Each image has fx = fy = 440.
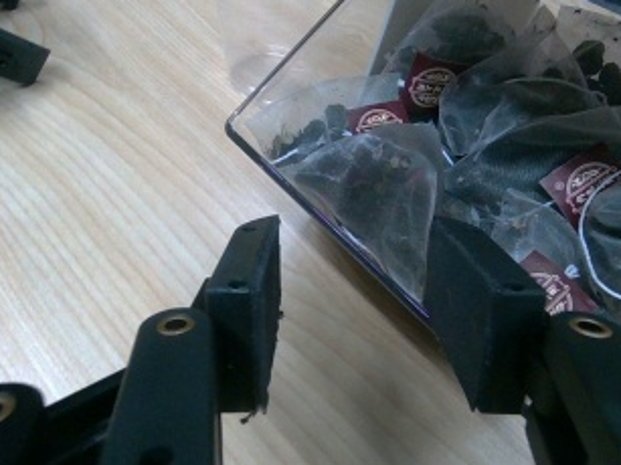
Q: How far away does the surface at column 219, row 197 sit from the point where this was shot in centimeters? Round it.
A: The scene depth at the surface at column 219, row 197 is 21 cm.
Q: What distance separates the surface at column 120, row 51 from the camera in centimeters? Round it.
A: From the lens, the surface at column 120, row 51 is about 27 cm away.
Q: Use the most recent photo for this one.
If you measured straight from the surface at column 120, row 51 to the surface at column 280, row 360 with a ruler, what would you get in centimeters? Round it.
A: The distance from the surface at column 120, row 51 to the surface at column 280, row 360 is 22 cm.
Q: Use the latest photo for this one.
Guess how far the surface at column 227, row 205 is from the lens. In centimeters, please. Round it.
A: The estimated depth of the surface at column 227, row 205 from the camera is 21 cm.
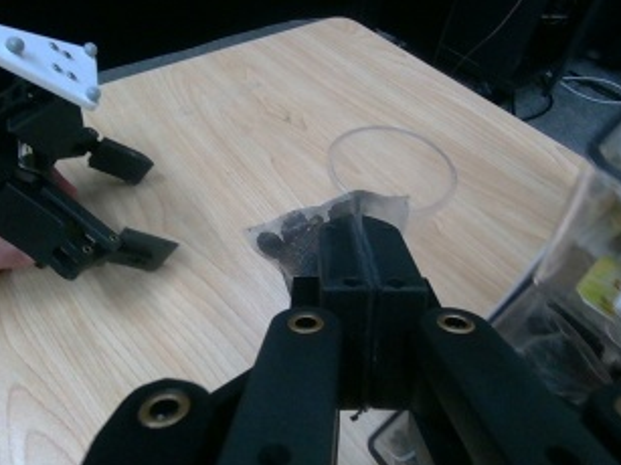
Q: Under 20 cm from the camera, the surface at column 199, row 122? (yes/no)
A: no
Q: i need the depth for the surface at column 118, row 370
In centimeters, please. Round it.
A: The estimated depth of the surface at column 118, row 370 from the camera is 24 cm.
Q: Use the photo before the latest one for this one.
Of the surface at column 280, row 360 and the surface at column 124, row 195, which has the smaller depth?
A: Comparing the surface at column 280, row 360 and the surface at column 124, row 195, the smaller distance from the camera belongs to the surface at column 280, row 360.
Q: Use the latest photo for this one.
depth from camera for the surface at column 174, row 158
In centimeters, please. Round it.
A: The distance between the lens and the surface at column 174, row 158 is 36 cm.
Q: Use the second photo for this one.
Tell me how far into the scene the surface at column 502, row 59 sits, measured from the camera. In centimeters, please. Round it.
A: Judging by eye, the surface at column 502, row 59 is 147 cm from the camera.
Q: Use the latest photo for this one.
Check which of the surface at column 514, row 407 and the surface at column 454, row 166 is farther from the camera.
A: Of the surface at column 514, row 407 and the surface at column 454, row 166, the more distant from the viewpoint is the surface at column 454, row 166.
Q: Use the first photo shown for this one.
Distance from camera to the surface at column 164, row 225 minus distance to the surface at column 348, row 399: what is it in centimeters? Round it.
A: The difference in camera distance, the surface at column 164, row 225 minus the surface at column 348, row 399, is 4 cm.
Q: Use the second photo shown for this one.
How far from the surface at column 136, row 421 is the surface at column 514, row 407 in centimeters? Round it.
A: The surface at column 136, row 421 lies at a distance from the surface at column 514, row 407 of about 5 cm.
